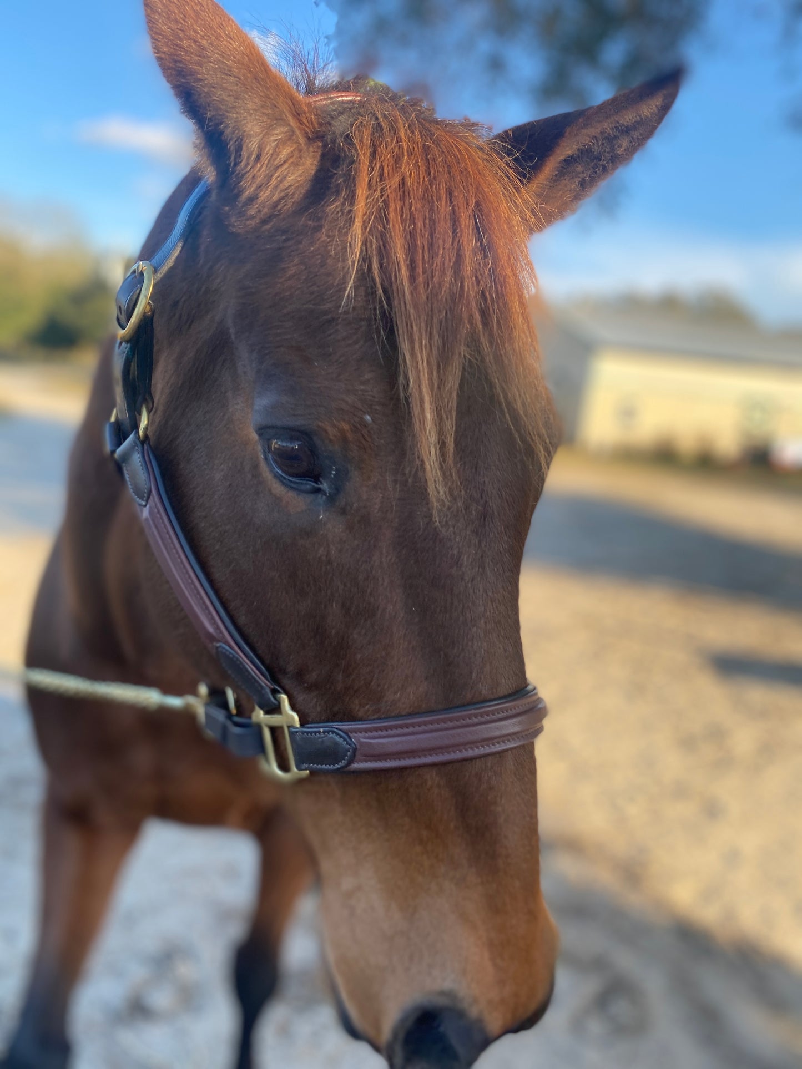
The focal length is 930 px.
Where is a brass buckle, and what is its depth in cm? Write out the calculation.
Position in the image: (270, 745)
Edges: (276, 695), (282, 783)
Span in the image = √((282 − 276)² + (783 − 695)²) = 88 px
Physical span ≈ 5.3 cm
Distance = focal length × physical span ÷ span in the image = 930 × 5.3 ÷ 88 = 56.0 cm
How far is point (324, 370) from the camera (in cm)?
49.3
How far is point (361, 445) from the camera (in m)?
0.49
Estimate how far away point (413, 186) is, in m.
0.52
